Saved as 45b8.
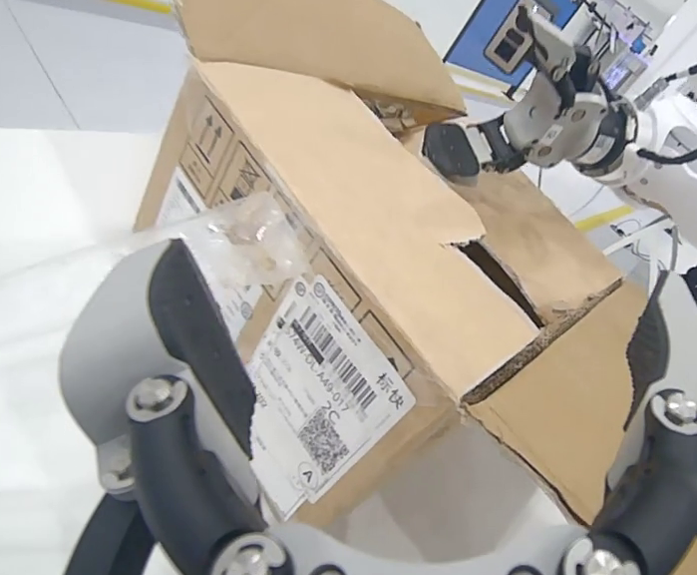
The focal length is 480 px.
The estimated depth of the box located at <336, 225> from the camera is 9.2 inches.
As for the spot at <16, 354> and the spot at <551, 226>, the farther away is the spot at <551, 226>.
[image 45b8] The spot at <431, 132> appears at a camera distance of 14.2 inches.
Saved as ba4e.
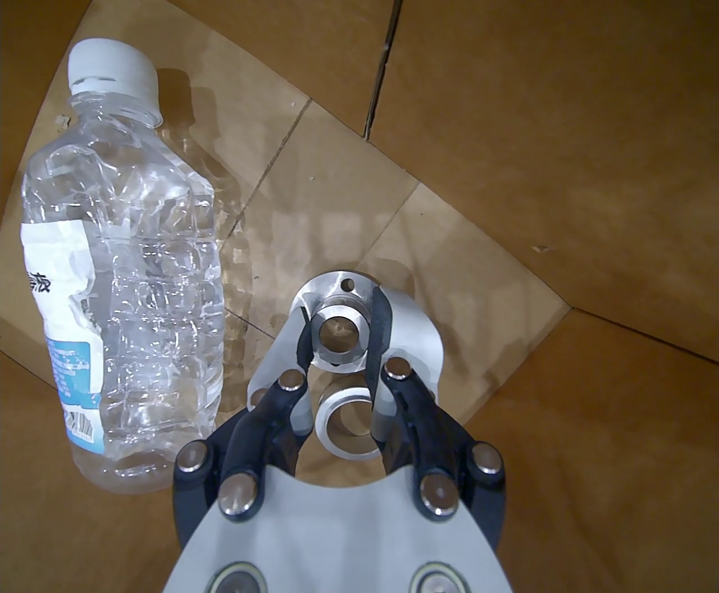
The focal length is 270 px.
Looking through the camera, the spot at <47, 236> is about 3.6 inches away.
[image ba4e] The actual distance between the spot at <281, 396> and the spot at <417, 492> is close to 1.8 inches.
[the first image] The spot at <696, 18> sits 210.6 inches from the camera.
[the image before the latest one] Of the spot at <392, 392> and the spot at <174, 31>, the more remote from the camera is the spot at <174, 31>.
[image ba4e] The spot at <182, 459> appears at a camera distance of 2.7 inches.
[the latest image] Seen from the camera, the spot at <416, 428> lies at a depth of 2.9 inches.
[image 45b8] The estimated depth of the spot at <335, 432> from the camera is 9.8 inches.
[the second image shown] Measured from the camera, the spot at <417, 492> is 2.5 inches away.
